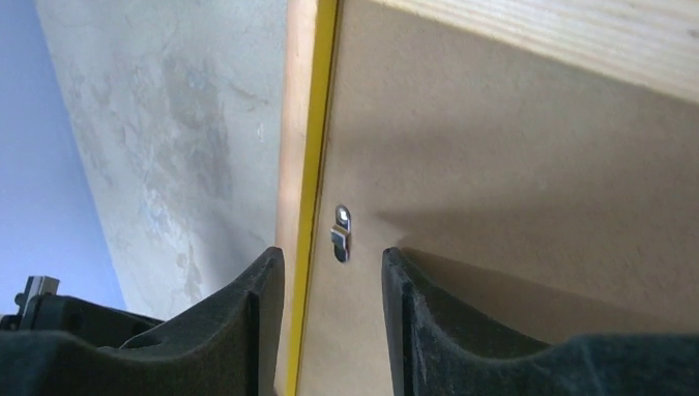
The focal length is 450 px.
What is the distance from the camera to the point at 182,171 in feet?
0.99

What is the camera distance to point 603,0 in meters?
0.08

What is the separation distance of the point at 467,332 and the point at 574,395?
0.144 ft

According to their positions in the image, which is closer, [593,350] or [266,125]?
[593,350]

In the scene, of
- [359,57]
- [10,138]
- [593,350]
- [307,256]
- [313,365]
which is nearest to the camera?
[593,350]

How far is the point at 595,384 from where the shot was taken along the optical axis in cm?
3.3

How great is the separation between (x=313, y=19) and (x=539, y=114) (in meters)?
0.07

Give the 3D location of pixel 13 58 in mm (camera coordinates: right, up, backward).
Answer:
(-383, 159, -502)

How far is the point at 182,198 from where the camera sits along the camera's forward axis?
12.46 inches

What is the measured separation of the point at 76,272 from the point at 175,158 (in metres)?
0.40

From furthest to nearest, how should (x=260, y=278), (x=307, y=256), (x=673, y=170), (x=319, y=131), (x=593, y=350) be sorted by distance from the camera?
(x=307, y=256), (x=319, y=131), (x=260, y=278), (x=673, y=170), (x=593, y=350)

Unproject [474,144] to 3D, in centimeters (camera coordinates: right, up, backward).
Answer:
(3.3, 1.4, -11.9)

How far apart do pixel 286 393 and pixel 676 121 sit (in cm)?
21.9

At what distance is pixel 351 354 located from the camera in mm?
194

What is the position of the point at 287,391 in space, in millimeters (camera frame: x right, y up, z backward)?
(-34, -105, -241)

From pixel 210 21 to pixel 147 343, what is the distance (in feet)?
0.61

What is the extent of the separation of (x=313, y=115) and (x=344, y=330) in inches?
3.70

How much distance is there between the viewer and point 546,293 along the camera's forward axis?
0.382ft

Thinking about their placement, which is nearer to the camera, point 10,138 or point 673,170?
point 673,170

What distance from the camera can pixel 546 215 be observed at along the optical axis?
110mm

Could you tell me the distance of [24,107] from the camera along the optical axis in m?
0.52

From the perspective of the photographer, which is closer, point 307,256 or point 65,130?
point 307,256

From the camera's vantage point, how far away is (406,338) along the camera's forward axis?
0.310 ft
